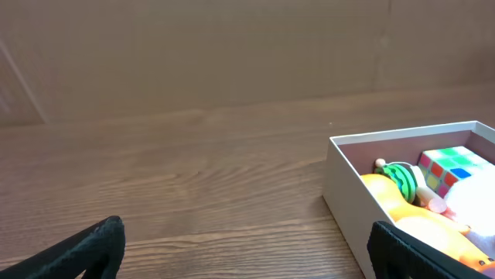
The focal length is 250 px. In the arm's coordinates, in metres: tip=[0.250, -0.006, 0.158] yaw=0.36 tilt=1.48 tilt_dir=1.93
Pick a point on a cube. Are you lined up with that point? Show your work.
Cube: at (450, 168)
Spot straight below the gripper: below the image
Gap right in the image ≈ 0.231 m
Gap up in the image ≈ 0.166 m
Image right, in the arm's axes = (cos(yaw), sin(yaw)) = (cos(0.36), sin(0.36)) = (0.936, 0.352)
Image up, in the arm's axes = (-sin(yaw), cos(yaw)) = (-0.352, 0.936)
Move = gap right * image right + gap up * image up = 0.231 * (0.936, 0.352) + 0.166 * (-0.352, 0.936) = (0.158, 0.237) m
New position = tip + move = (0.250, -0.006) + (0.158, 0.237) = (0.408, 0.231) m
Distance to move = sqrt(0.158^2 + 0.237^2) = 0.285 m
Lined up (within 0.02 m)? 0.285 >= 0.02, so no
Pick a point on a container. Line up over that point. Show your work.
Container: at (344, 190)
Spot straight below the gripper: below the image
Gap right in the image ≈ 0.100 m
Gap up in the image ≈ 0.142 m
Image right, in the arm's axes = (cos(yaw), sin(yaw)) = (cos(0.36), sin(0.36)) = (0.936, 0.352)
Image up, in the arm's axes = (-sin(yaw), cos(yaw)) = (-0.352, 0.936)
Move = gap right * image right + gap up * image up = 0.100 * (0.936, 0.352) + 0.142 * (-0.352, 0.936) = (0.044, 0.168) m
New position = tip + move = (0.250, -0.006) + (0.044, 0.168) = (0.294, 0.162) m
Distance to move = sqrt(0.044^2 + 0.168^2) = 0.174 m
Lined up before the move (within 0.02 m)? 0.174 >= 0.02, so no
